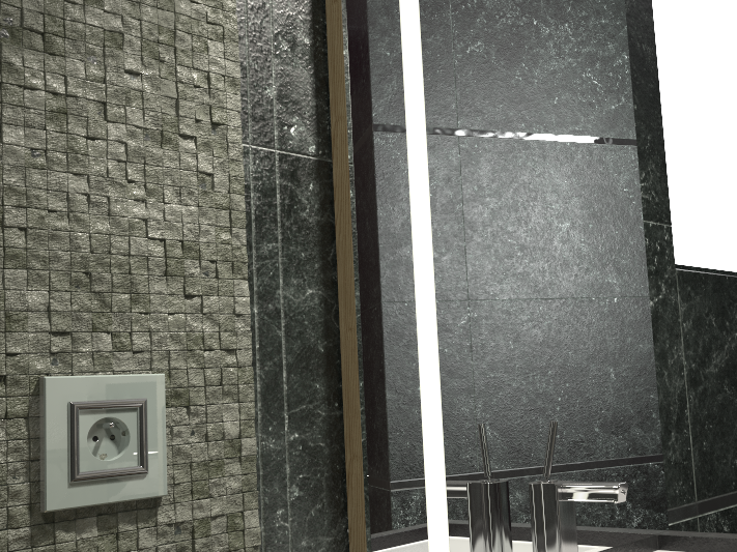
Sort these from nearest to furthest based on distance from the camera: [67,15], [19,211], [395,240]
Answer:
[19,211] < [67,15] < [395,240]

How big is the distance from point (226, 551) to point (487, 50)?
814mm

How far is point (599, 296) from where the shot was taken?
1.49m

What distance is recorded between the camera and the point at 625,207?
1.58m

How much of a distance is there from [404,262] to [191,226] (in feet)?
0.94

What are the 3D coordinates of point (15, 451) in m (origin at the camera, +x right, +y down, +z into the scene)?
(-0.33, 0.17, 0.92)

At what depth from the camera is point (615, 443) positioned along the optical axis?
1.47 meters

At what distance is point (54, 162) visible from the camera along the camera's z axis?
989mm

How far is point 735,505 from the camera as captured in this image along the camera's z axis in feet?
5.87

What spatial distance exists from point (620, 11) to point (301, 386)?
3.24 ft

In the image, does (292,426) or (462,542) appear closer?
(292,426)

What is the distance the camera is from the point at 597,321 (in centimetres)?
148

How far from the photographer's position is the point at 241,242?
112cm

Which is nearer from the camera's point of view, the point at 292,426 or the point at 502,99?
the point at 292,426

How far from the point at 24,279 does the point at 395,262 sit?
44 cm

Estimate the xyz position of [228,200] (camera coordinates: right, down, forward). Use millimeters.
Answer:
(-160, -88, 1111)

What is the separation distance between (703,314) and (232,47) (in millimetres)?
1137

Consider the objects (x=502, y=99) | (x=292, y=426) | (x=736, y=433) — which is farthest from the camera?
(x=736, y=433)

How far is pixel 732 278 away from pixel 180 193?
4.31ft

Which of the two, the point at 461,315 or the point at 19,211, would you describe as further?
the point at 461,315

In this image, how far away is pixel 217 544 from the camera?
3.41 ft

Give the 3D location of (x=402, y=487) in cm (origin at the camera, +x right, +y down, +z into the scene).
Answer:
(4, 27, 116)

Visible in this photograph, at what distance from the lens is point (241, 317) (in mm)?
1099
